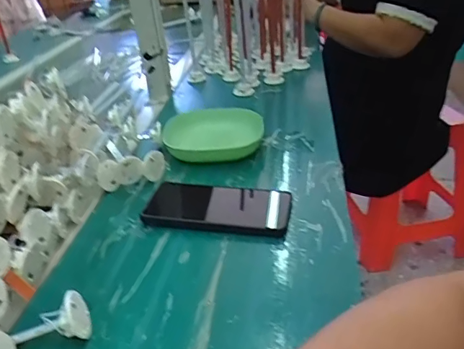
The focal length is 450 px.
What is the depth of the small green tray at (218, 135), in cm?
64.8
